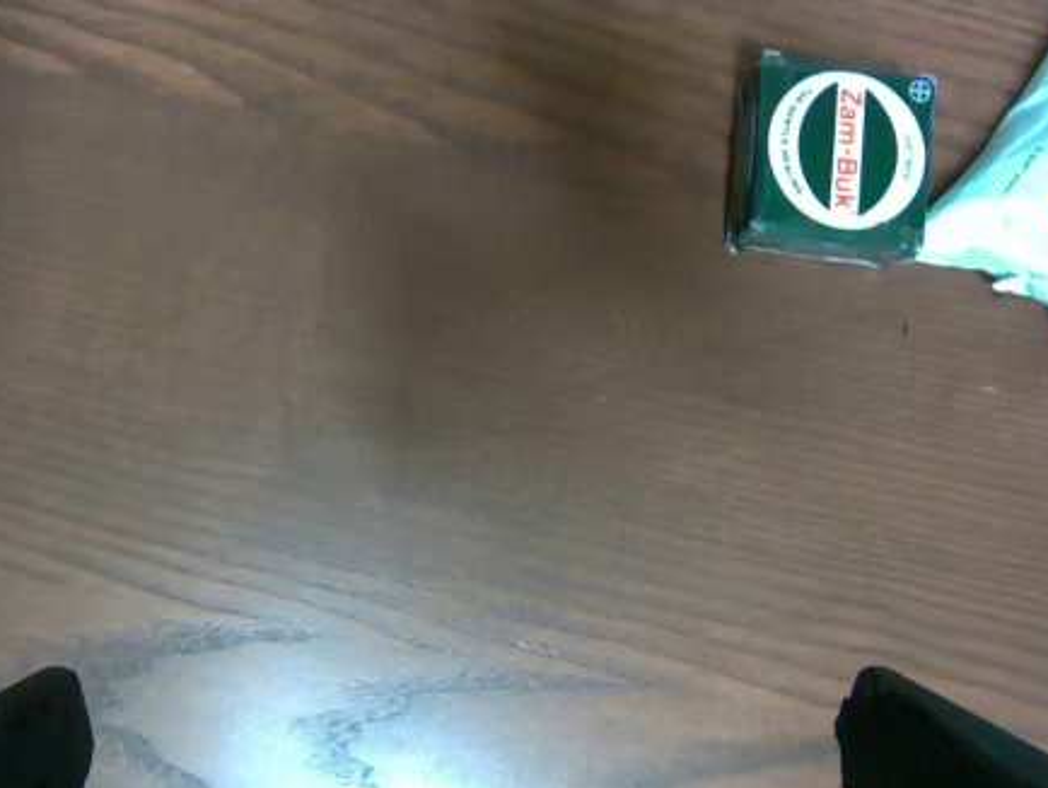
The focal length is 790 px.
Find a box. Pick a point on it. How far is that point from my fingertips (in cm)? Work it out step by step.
Where the fingertips would meet: pixel (449, 713), depth ≈ 9.5 cm
Box: pixel (834, 122), depth ≈ 26.2 cm
Forward = object depth − fingertip depth = 26.2 − 9.5 = 16.7 cm
Right of the fingertips ≈ 12.8 cm
Down from the fingertips ≈ -13.9 cm
Straight-line distance = √(forward² + right² + down²) = √(16.7² + 12.8² + (-13.9)²) = 25.2 cm
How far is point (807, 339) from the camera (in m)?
0.287
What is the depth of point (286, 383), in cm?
28.0
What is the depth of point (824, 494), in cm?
28.5
